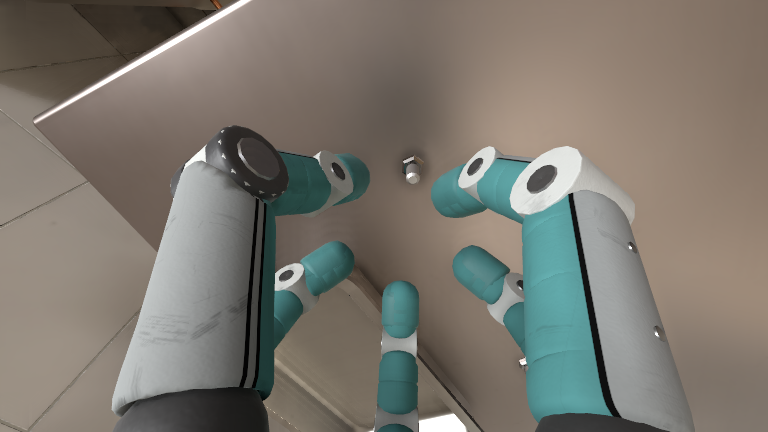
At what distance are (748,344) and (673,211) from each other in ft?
0.562

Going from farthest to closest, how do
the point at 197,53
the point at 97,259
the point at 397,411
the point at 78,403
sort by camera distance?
the point at 97,259, the point at 78,403, the point at 197,53, the point at 397,411

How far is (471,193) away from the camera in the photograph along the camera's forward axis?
10.1cm

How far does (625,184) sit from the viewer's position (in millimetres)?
198

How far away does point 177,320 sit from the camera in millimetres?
43

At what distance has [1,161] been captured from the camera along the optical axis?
0.445m

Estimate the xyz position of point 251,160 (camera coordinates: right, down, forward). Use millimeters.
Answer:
(-27, -11, 65)

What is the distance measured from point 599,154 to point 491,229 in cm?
7.8

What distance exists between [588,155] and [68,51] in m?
0.877

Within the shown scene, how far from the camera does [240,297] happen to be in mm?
48

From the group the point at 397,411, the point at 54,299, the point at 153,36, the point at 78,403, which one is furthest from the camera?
the point at 153,36

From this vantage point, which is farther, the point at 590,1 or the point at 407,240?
the point at 407,240

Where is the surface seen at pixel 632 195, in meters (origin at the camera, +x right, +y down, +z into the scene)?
(0.158, -0.013, 0.202)

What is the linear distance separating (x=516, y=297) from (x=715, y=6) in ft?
0.549

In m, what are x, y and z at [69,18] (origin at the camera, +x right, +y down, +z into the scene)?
(-0.633, -0.397, 0.639)

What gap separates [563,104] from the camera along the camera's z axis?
0.176 m

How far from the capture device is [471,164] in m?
0.104

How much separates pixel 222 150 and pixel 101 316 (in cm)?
56.3

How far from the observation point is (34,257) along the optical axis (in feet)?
1.395

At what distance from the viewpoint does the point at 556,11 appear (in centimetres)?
15.4

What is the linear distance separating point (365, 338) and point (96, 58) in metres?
0.797

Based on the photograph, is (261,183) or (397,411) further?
(397,411)

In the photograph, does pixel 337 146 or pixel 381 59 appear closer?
pixel 381 59
